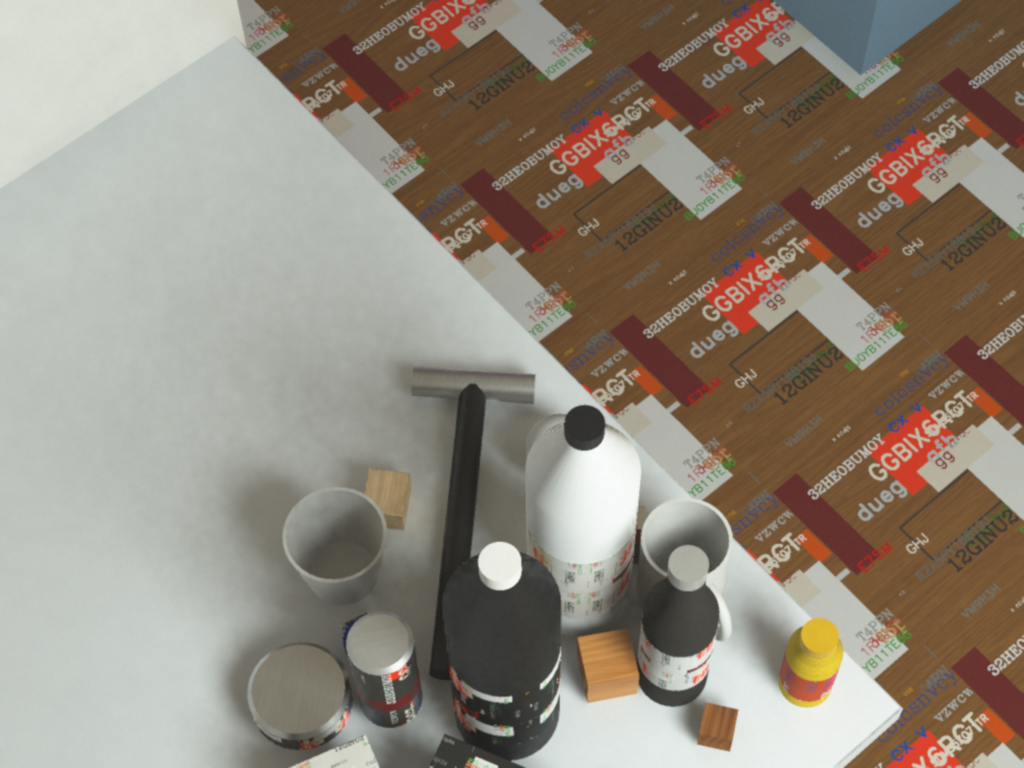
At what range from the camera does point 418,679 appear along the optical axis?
165.5cm

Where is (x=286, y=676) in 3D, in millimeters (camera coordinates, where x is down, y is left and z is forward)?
(242, 186, 1683)

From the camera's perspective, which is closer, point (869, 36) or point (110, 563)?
point (110, 563)

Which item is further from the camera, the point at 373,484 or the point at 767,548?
the point at 767,548

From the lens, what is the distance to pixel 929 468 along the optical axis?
262.8 cm

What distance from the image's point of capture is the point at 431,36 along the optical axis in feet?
9.753

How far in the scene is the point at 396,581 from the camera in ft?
5.775

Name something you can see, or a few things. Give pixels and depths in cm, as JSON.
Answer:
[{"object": "bottle", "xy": [584, 516], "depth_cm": 152.6}]

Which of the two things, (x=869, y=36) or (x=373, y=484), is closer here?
(x=373, y=484)

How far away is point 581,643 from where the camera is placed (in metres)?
1.685

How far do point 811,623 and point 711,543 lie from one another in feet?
0.447

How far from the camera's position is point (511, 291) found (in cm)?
276.4

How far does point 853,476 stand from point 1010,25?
0.781 meters

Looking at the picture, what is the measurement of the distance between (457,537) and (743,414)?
98.7cm

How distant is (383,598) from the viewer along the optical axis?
1753 millimetres

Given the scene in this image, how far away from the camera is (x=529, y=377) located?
1.825m

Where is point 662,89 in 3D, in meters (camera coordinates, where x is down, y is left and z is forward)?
(-0.422, -0.216, 2.921)

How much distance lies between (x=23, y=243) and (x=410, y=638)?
1.999 ft
